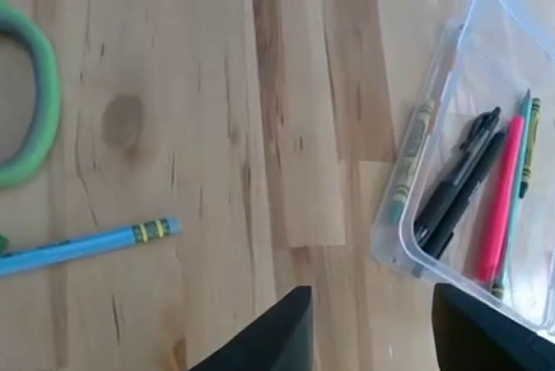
(1) If the blue pencil located at x=51, y=253 started tipping sideways toward the pink pen located at x=503, y=196, which side of the blue pencil located at x=51, y=253, right or left as the camera sees it, would need a brace?
Solution: right
(2) To nest the blue pencil located at x=51, y=253 onto the pink pen located at x=503, y=196, which horizontal direction must the blue pencil located at x=51, y=253 move as the camera sees it: right or left?
Solution: right
(3) Were both items moved onto the same ray from the camera without changing their distances, which would be the occluded one, the pink pen located at x=503, y=196 or the blue pencil located at x=51, y=253?
Solution: the pink pen
